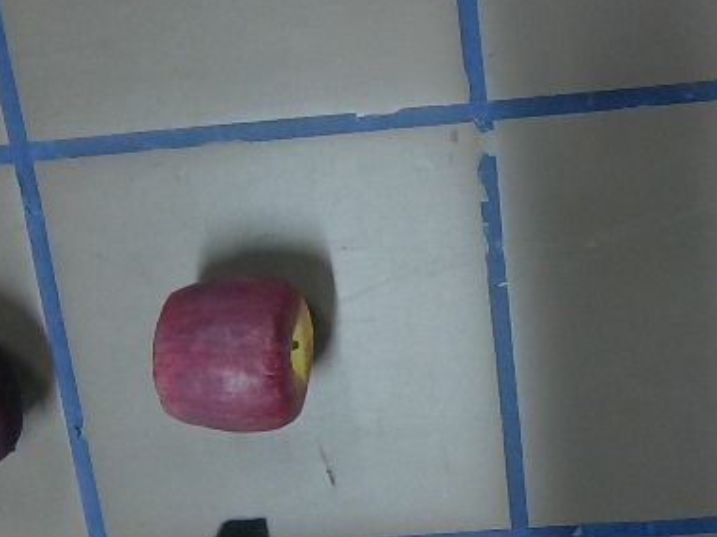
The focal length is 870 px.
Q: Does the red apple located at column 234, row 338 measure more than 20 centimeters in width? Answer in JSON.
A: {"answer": false}
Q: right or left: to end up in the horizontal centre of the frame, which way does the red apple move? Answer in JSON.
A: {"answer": "right"}
